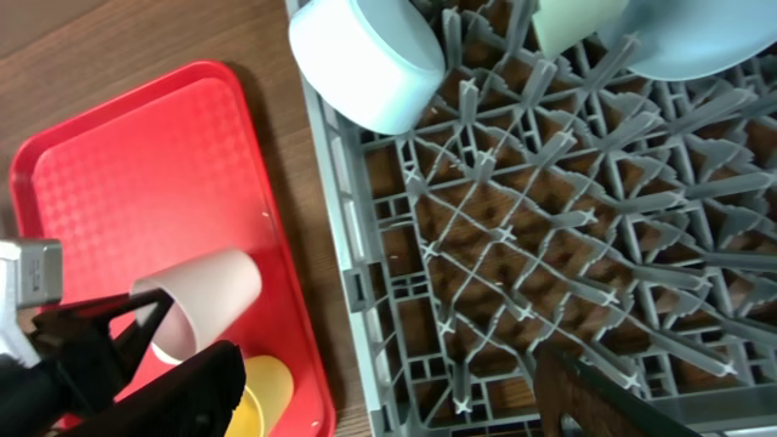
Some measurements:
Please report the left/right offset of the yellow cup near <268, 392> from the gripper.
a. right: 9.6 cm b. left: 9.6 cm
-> b. left: 9.6 cm
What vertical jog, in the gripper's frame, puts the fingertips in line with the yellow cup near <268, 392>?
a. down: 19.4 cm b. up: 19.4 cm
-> a. down: 19.4 cm
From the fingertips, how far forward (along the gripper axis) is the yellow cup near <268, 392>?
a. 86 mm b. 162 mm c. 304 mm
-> b. 162 mm
